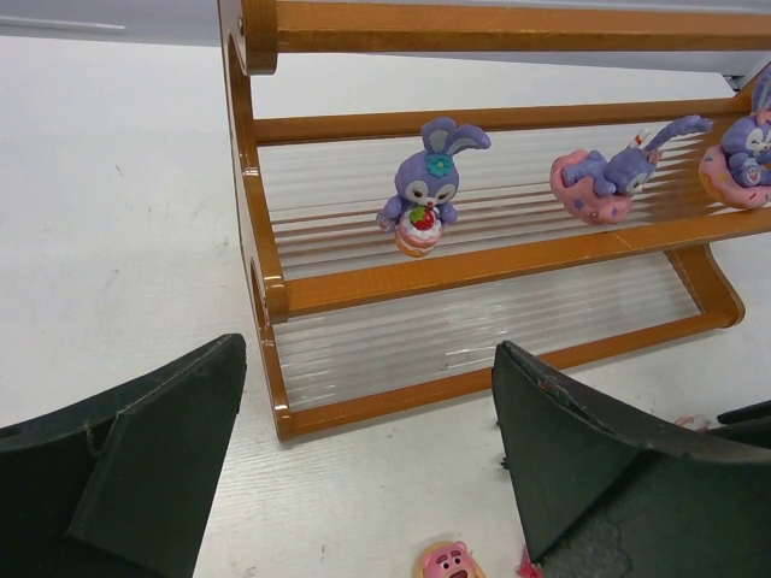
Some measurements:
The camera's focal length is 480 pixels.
Which direction, right or left, would the purple long-eared toy at (427, 180) need to go to end up on the other side of the pink toy at (595, 210) as seen by the camera?
right

To slide the pink toy at (595, 210) to the nearest side edge of the photo, which way should it move, left or right?
right

